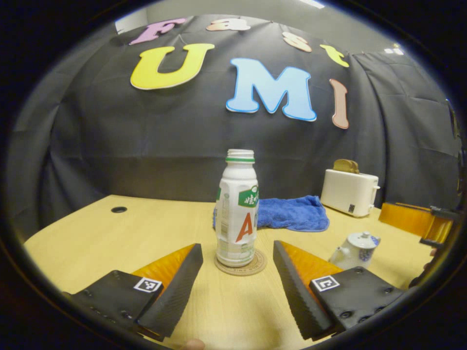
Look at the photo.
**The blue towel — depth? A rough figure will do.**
44 cm.

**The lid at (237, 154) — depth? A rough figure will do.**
20 cm.

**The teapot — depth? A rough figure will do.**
16 cm.

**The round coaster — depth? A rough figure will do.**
23 cm.

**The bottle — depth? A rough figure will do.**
20 cm.

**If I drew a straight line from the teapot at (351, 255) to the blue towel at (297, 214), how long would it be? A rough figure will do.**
28 cm.

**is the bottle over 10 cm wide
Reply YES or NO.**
NO.

